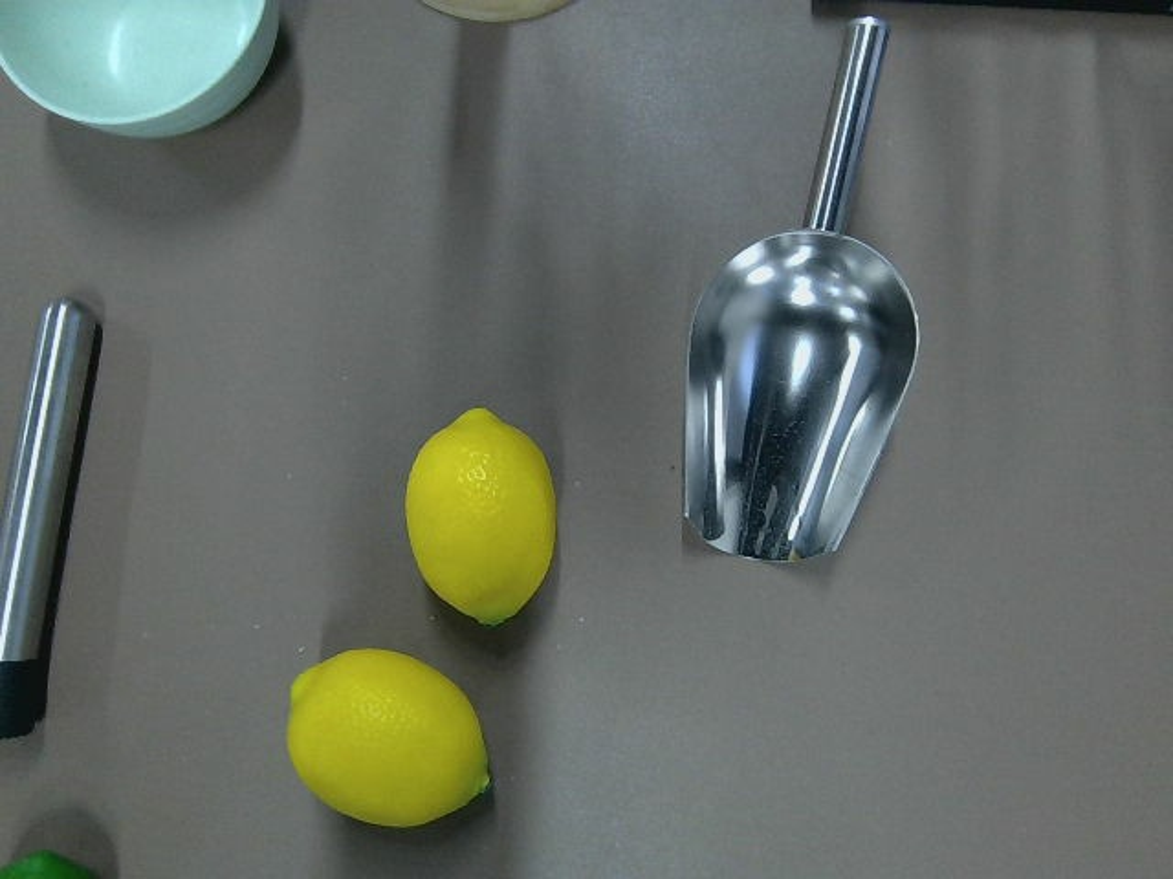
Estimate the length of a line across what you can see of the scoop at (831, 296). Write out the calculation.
Physical span ≈ 8.4 cm
Opposite edges: (731, 258), (916, 329)
Apparent span = sqrt((916 - 731)^2 + (329 - 258)^2) = 198 px
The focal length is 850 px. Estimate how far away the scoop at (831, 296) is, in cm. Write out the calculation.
Distance = focal length * physical span / apparent span = 850 * 8.4 / 198 = 36.1 cm
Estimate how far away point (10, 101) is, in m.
0.441
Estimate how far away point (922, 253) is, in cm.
40.5
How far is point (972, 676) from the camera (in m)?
0.386
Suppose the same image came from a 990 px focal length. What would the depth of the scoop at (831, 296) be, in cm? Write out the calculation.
Distance = focal length * physical span / apparent span = 990 * 8.4 / 198 = 42.0 cm
